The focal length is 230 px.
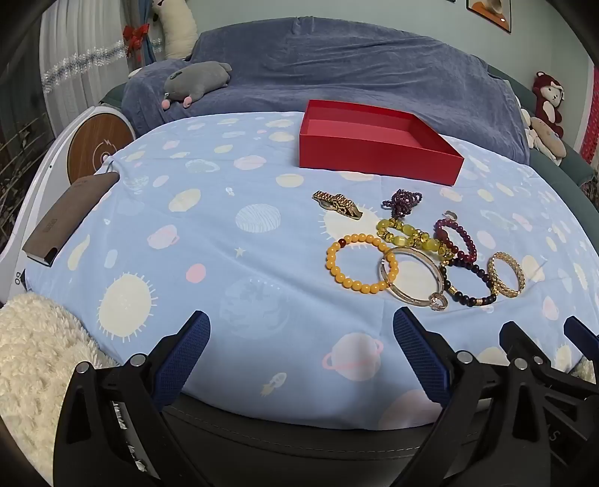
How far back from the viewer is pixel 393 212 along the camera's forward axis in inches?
9.38

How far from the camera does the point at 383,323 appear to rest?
0.503 ft

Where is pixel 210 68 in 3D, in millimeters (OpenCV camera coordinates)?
(-495, -967, 929)

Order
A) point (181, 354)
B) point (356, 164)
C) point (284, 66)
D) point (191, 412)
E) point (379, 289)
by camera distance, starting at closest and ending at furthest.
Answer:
point (181, 354) < point (191, 412) < point (379, 289) < point (356, 164) < point (284, 66)

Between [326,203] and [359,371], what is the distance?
6.77 inches

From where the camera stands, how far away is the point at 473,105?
0.890 m

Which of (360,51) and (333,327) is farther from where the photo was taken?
(360,51)

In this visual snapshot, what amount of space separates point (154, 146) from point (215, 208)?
332mm

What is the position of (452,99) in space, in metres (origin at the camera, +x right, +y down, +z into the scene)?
(0.885, -0.838, 0.920)

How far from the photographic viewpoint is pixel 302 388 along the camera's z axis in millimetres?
122

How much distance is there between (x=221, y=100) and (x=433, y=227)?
104.7 cm

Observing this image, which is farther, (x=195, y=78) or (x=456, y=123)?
(x=195, y=78)

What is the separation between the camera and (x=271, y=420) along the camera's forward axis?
111 mm

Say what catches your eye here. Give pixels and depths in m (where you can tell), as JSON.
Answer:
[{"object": "gold watch band", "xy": [337, 204]}, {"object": "orange bead bracelet", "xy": [359, 262]}, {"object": "brown flat case", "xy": [67, 217]}, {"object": "thin gold bangle", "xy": [414, 277]}, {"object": "blue cover", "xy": [337, 64], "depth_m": 0.999}, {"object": "gold cuff", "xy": [505, 274]}]

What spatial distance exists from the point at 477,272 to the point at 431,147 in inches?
10.87

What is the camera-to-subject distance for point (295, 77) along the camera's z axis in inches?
41.81

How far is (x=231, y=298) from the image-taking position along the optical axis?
16.8 cm

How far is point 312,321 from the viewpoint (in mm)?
155
